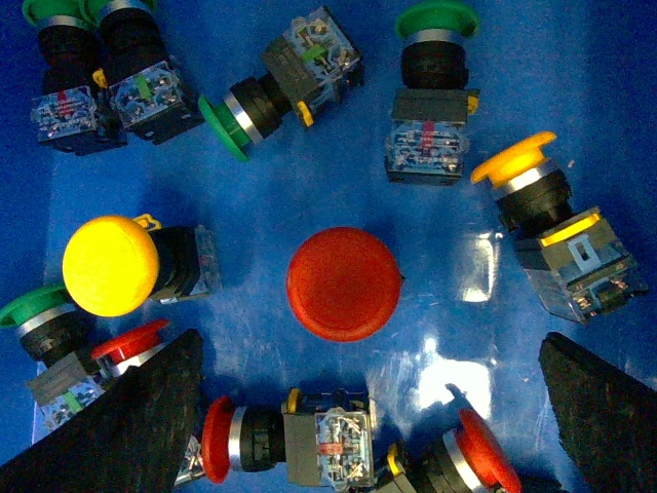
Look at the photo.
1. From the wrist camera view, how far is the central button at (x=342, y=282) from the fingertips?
36 mm
